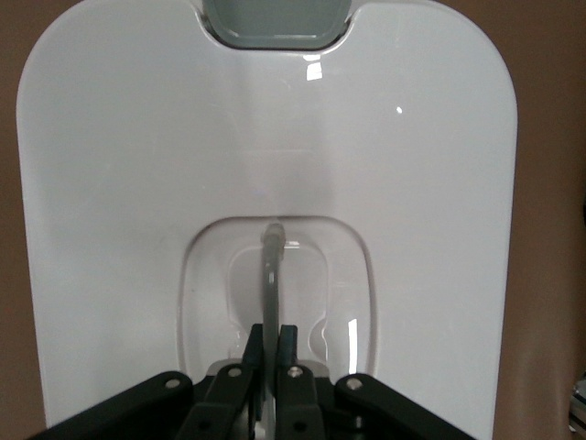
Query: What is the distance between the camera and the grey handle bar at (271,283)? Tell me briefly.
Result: The depth of the grey handle bar at (271,283) is 159 millimetres.
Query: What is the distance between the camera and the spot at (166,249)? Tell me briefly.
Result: The depth of the spot at (166,249) is 167 millimetres.
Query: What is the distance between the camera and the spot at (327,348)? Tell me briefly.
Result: The depth of the spot at (327,348) is 172 millimetres.
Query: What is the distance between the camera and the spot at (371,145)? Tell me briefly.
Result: The depth of the spot at (371,145) is 162 millimetres.
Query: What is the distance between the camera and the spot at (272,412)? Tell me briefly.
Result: The depth of the spot at (272,412) is 142 millimetres.
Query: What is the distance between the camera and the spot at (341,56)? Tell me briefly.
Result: The depth of the spot at (341,56) is 156 millimetres.
